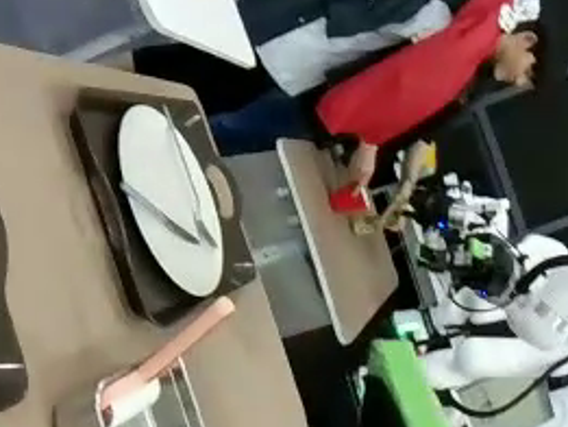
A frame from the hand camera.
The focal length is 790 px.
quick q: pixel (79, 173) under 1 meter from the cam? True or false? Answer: True
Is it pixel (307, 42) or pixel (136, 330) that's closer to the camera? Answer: Pixel (136, 330)
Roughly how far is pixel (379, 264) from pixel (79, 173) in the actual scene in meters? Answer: 1.97 meters
